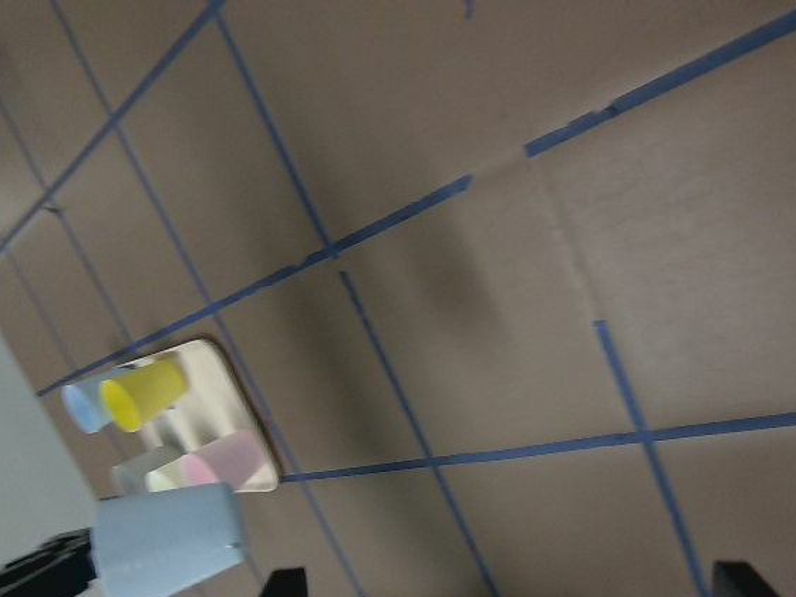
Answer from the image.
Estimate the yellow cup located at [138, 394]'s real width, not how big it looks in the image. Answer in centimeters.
About 5.1cm
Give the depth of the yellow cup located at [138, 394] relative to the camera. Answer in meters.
About 0.683m
